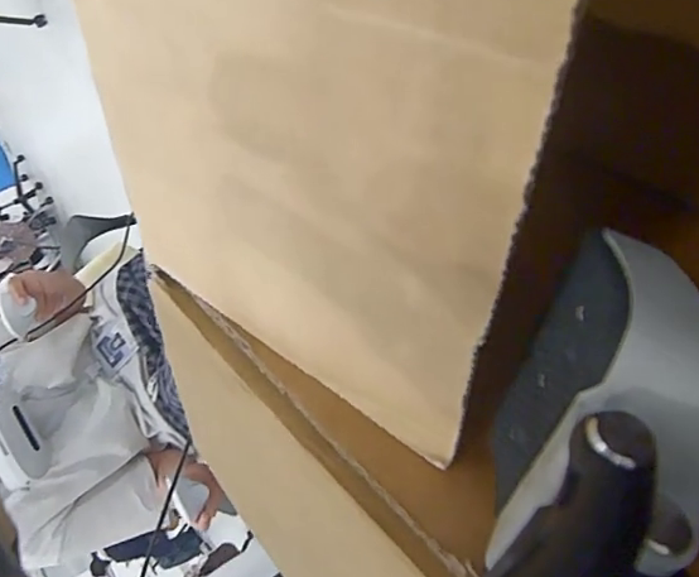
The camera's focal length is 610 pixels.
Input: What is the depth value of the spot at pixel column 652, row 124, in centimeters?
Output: The spot at pixel column 652, row 124 sits about 20.1 centimeters away.
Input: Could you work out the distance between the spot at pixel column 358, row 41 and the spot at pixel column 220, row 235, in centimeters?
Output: It comes to 8.0 centimeters.
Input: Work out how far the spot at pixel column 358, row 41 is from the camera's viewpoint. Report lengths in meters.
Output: Somewhere near 0.089 meters.
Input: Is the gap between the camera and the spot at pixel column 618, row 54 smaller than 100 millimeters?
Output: No.
